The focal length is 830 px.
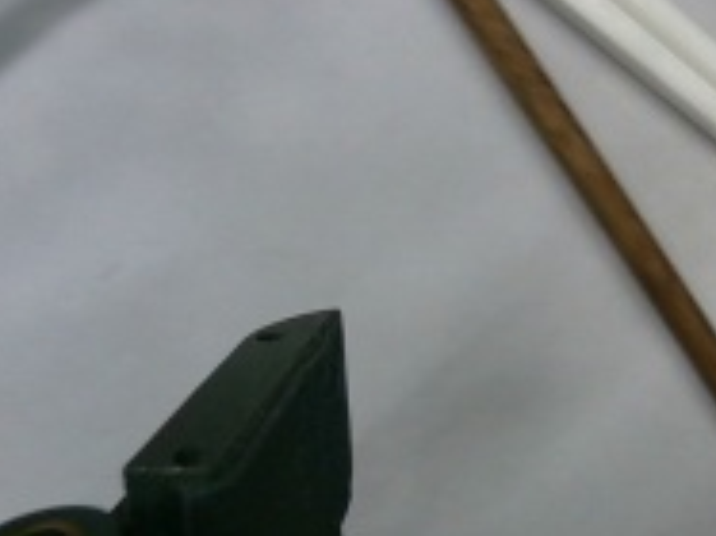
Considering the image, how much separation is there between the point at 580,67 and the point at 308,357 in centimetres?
9.0

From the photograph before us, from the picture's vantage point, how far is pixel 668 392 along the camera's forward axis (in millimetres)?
143

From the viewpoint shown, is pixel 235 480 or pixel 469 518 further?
pixel 469 518

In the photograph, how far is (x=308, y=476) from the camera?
8.6cm

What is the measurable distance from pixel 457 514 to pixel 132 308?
67mm

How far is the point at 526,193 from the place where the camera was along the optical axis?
14.9cm

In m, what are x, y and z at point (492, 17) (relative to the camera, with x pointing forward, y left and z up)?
(0.152, -0.025, 0.046)

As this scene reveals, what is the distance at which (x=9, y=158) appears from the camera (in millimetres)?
159

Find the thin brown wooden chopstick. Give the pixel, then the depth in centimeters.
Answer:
[687,315], 14.3 centimeters

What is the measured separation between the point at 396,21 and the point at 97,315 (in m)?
0.07

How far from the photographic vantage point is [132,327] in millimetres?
154

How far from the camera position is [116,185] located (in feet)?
0.51

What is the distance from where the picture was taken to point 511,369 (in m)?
0.15

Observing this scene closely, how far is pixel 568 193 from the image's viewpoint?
14.8cm

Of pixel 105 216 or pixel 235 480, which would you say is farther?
pixel 105 216

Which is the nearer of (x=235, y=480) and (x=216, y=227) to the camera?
(x=235, y=480)

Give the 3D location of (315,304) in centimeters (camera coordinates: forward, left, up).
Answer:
(15.1, 0.7, -0.7)

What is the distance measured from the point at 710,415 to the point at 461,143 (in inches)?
2.65
